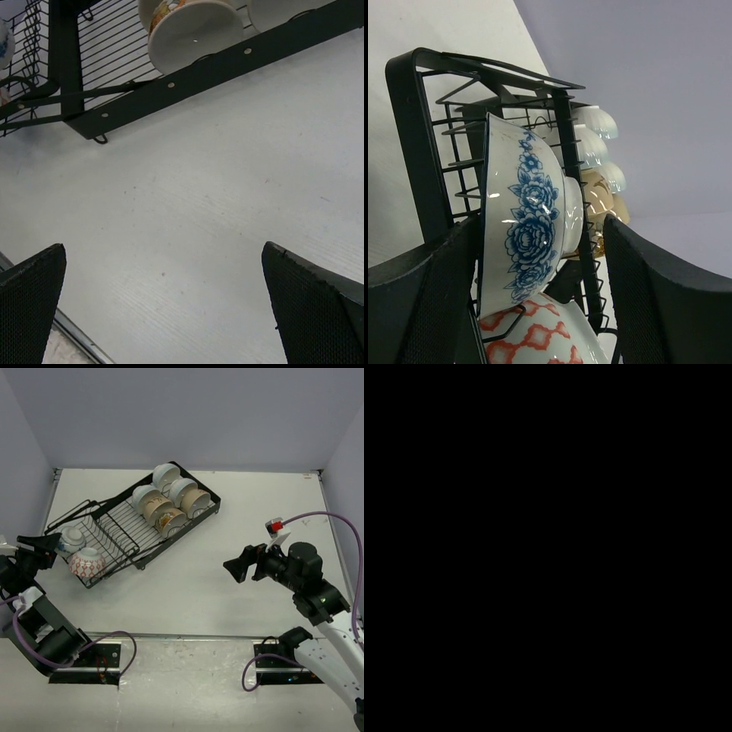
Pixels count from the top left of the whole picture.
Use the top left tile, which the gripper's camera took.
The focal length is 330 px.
the metal strip located at 88,344 horizontal side vs hand = Left
the metal strip located at 88,344 depth from viewpoint = 39.7 cm
